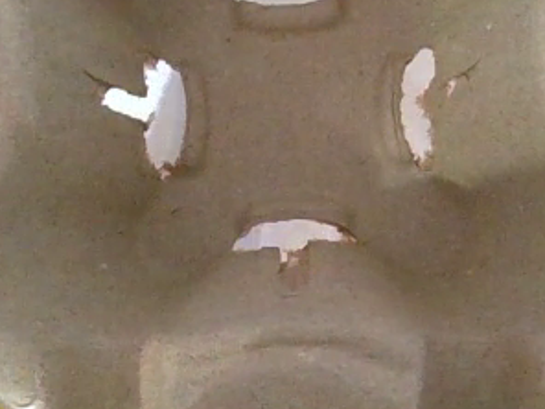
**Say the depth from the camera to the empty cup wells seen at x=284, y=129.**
13.3 centimeters

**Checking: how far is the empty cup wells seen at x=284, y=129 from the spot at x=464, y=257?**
4.0 centimeters

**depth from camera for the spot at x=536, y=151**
9.8 centimeters

